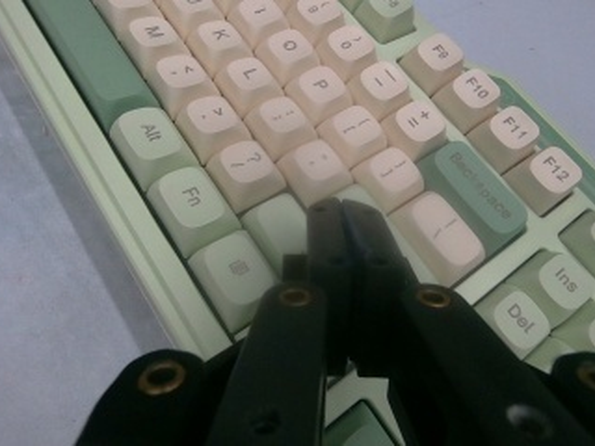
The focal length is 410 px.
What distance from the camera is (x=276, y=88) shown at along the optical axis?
0.130m

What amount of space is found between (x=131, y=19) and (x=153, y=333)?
10.0 centimetres

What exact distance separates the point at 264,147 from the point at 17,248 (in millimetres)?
79

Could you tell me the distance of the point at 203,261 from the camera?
102 millimetres

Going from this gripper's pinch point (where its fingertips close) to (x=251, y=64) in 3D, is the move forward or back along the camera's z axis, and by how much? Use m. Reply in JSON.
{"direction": "forward", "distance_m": 0.020}

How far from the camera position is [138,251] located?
10.8cm

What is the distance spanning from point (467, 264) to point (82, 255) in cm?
11.4

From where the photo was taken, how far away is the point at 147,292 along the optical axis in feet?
0.349

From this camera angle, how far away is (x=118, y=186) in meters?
0.113

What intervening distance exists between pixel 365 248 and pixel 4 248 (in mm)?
107

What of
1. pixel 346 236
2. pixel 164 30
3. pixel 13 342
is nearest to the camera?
pixel 346 236

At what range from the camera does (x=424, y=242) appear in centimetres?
11.5

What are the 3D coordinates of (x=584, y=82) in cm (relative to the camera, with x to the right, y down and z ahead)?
(16.1, -7.9, 22.1)

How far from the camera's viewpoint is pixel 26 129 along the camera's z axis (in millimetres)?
139

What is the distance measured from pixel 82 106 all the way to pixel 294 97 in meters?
0.065

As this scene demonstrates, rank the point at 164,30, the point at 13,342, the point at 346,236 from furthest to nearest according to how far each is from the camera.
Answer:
the point at 164,30 > the point at 13,342 > the point at 346,236

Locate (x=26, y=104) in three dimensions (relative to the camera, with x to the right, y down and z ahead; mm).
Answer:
(-94, -41, 143)

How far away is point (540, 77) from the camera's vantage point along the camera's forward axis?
0.214 meters

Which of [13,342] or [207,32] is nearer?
[13,342]

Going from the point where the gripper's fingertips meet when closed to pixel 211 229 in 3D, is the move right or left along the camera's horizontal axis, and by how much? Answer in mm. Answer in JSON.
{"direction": "left", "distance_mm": 34}

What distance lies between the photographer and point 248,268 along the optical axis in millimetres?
102

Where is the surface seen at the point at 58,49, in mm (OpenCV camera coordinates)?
(-75, -55, 129)

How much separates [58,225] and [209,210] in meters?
0.054

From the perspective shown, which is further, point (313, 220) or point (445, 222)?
point (445, 222)

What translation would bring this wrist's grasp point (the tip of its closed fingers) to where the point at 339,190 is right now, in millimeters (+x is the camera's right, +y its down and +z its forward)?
(1, -16, 7)

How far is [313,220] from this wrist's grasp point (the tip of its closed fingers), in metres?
0.023
